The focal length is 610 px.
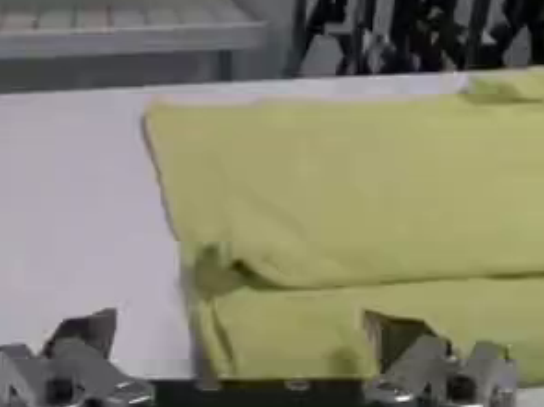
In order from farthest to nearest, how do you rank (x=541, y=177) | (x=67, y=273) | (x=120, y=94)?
(x=120, y=94)
(x=541, y=177)
(x=67, y=273)

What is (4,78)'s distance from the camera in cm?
119.4

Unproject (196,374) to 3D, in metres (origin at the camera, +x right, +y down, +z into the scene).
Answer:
(-0.029, 0.065, 0.232)

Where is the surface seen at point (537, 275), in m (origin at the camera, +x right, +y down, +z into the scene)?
(0.127, 0.034, 0.310)

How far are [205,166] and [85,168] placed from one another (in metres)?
0.076

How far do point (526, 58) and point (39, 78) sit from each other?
1.093 m

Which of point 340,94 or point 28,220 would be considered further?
point 340,94

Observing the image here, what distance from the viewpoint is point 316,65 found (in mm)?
1278

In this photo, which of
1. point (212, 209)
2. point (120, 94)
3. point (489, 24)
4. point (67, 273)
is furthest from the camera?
point (489, 24)

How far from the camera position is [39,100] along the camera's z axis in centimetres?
46.9

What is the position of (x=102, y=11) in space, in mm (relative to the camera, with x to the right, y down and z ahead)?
(-290, -328, 1001)

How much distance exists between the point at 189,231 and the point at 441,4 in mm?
1036

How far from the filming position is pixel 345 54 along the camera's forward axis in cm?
117.5

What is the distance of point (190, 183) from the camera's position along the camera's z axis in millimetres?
362

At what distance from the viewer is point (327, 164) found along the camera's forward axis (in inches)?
15.62

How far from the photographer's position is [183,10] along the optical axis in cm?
101.7

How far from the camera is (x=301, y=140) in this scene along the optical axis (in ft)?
1.409

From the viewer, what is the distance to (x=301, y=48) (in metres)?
0.891

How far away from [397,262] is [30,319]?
0.173 metres

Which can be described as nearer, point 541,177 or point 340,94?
point 541,177

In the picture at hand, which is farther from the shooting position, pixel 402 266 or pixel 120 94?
pixel 120 94

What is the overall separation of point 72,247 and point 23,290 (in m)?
0.038

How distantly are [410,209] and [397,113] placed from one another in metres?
0.153
